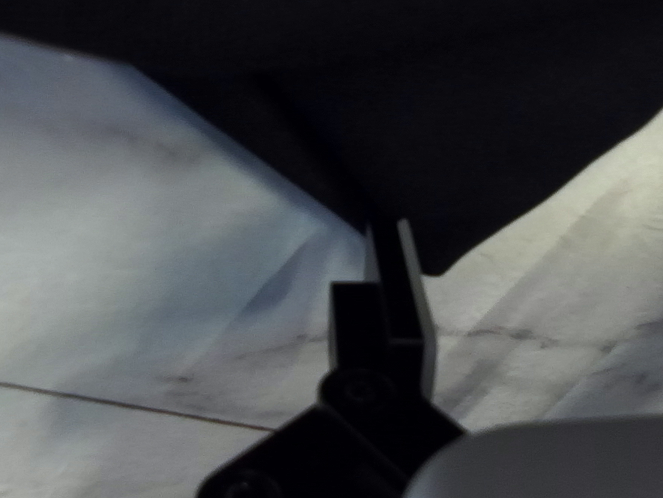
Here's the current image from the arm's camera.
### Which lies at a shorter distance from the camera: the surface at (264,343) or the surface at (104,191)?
The surface at (104,191).

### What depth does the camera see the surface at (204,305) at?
15.5 centimetres.

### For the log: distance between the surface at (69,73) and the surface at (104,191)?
2.2 centimetres.

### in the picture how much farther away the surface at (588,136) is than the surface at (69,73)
5.5 centimetres.

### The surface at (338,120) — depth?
13.1 centimetres.

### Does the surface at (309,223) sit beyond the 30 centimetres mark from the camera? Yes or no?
No.

